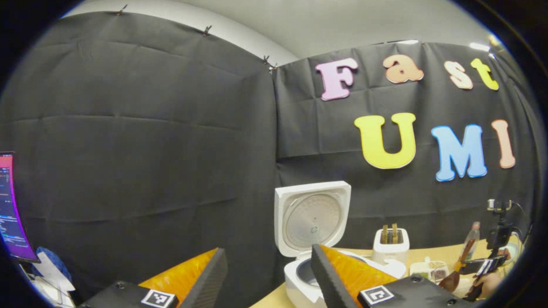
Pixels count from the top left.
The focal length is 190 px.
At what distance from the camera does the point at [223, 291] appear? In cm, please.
Depth: 76.8 cm.
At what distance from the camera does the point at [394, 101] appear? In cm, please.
Depth: 90.3 cm.
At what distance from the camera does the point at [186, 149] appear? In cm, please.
Depth: 79.0 cm.
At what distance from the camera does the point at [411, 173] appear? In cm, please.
Depth: 80.1 cm.
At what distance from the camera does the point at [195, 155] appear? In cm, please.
Depth: 82.7 cm.
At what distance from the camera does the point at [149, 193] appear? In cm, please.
Depth: 60.6 cm.
